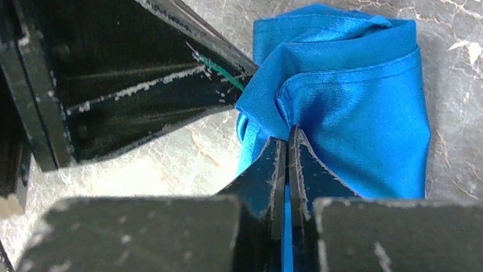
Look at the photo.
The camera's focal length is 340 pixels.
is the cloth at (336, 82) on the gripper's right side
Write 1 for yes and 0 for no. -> 1
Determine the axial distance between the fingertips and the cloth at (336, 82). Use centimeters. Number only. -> 0.8
